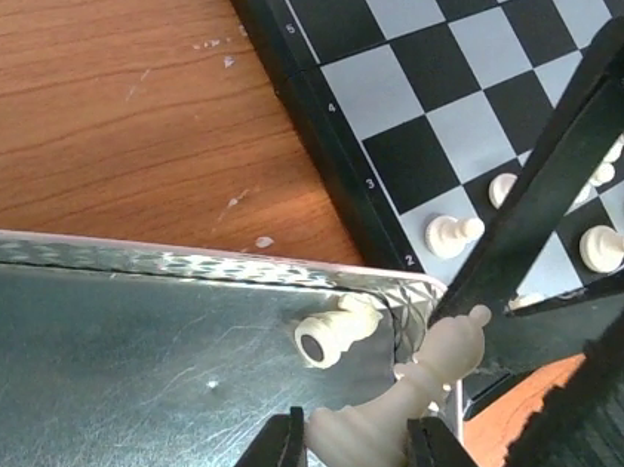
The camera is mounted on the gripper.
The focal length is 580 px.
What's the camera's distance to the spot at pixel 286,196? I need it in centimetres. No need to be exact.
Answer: ~22 cm
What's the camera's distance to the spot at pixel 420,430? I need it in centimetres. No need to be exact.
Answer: ~8 cm
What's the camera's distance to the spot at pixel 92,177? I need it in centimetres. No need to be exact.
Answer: ~20 cm
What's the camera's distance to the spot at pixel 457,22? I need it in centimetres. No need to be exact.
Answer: ~24 cm
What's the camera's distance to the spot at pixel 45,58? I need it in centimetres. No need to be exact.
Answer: ~20 cm
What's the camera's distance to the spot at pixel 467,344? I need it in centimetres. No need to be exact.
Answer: ~10 cm
